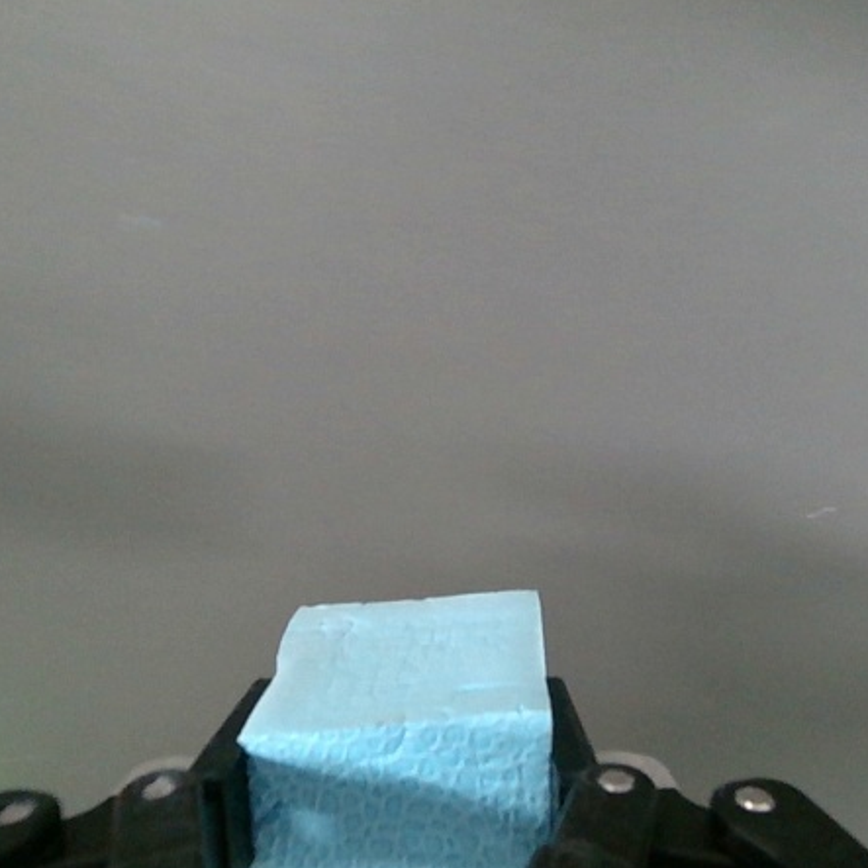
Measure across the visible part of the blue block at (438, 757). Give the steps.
Physical span ≈ 5.1 cm
Endpoints: (249, 757), (549, 757)
Span in pixels = 549 − 249 = 300 px
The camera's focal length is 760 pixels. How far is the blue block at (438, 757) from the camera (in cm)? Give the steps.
Distance = focal length × physical span / span in pixels = 760 × 5.1 / 300 = 12.9 cm
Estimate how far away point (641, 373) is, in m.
0.424
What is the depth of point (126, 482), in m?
0.446
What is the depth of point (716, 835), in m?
0.109
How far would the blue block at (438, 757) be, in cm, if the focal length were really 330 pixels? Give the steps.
Distance = focal length × physical span / span in pixels = 330 × 5.1 / 300 = 5.6 cm
